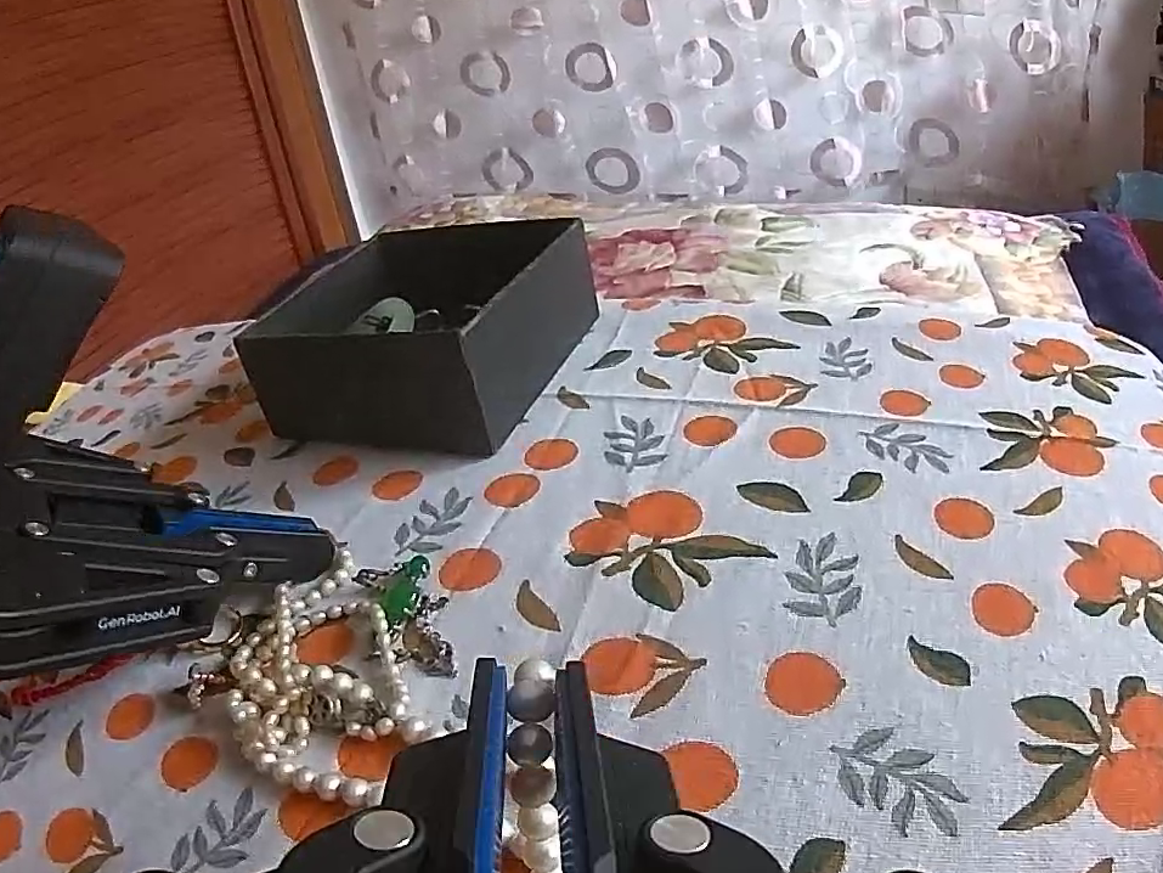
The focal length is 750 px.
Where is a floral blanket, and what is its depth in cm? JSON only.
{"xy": [995, 264], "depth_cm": 96.7}
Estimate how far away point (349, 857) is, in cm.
7.4
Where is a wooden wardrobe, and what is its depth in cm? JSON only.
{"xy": [57, 1], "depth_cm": 77.3}
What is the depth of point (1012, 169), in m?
1.592
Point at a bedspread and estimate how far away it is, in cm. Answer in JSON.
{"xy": [935, 593], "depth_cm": 19.9}
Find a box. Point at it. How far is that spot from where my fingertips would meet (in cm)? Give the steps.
Where the fingertips would meet: pixel (536, 707), depth ~ 12.9 cm
Box: pixel (456, 390), depth ~ 28.5 cm
Forward = object depth - fingertip depth = 28.5 - 12.9 = 15.6 cm
Right of the fingertips ~ -2.9 cm
Down from the fingertips ~ -7.8 cm
Distance = sqrt(forward**2 + right**2 + down**2) = sqrt(15.6**2 + (-2.9)**2 + (-7.8)**2) = 17.7 cm
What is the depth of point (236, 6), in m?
1.114
